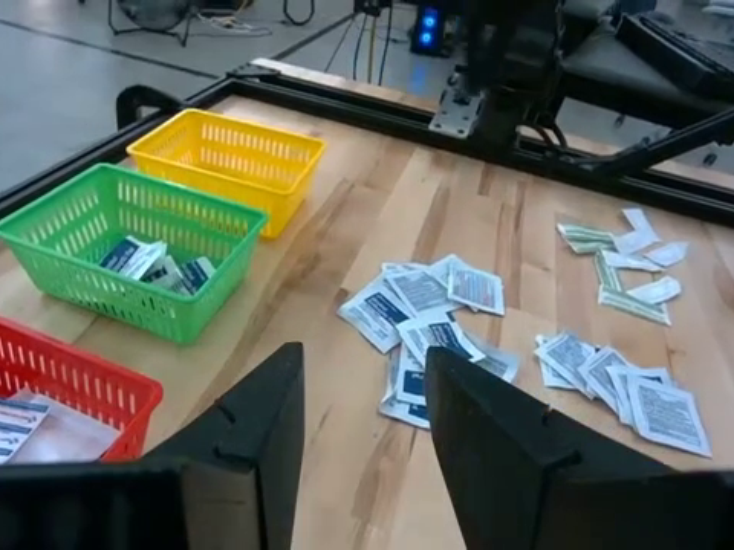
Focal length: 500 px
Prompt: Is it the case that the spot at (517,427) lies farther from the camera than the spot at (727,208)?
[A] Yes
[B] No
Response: B

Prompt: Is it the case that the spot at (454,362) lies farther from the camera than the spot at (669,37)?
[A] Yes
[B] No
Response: B

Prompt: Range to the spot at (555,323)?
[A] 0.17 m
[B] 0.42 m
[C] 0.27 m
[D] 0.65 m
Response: B

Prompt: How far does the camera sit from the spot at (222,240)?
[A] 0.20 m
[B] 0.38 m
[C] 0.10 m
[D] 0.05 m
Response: B

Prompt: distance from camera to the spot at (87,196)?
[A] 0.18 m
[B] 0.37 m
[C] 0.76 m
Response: B

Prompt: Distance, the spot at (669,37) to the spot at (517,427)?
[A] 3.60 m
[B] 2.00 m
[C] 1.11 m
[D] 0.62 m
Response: C

